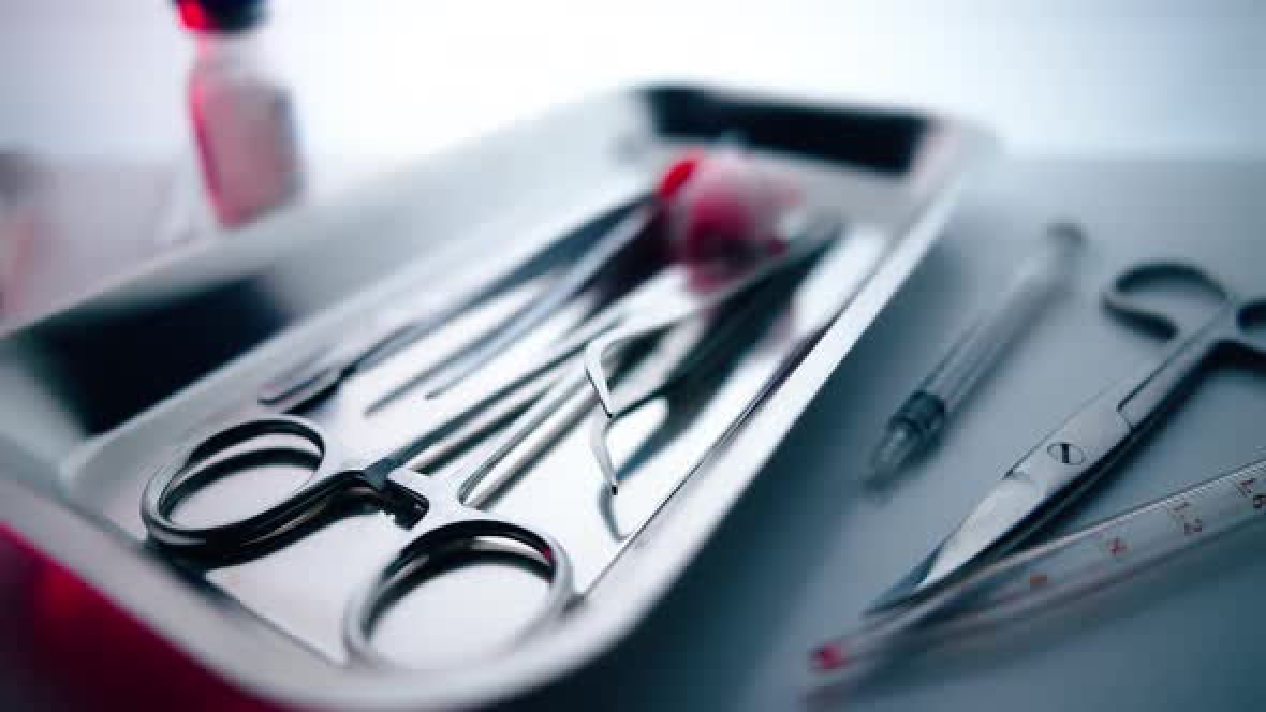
[request] is the spot at pixel (724,247) behind the spot at pixel (78,550) depth-wise
[reply] Yes.
[request] I'd like the distance from the camera to the plastic syringe located at (975,350).
[reply] The plastic syringe located at (975,350) sits 0.302 metres from the camera.
[request] Now find how far the spot at pixel (78,550) is from the plastic syringe located at (975,350).
[reply] The segment joining the plastic syringe located at (975,350) and the spot at pixel (78,550) has a length of 0.192 metres.
[request] Please tell me the depth of the spot at pixel (131,389) as seen from the camera.
[reply] The range from the camera to the spot at pixel (131,389) is 0.289 metres.
[request] The spot at pixel (988,234) is how far from the camera?
[reply] Measured from the camera, the spot at pixel (988,234) is 0.376 metres away.
[request] How far from the spot at pixel (131,389) is the spot at pixel (724,247)?
[reply] The direct distance between the spot at pixel (724,247) and the spot at pixel (131,389) works out to 0.147 metres.
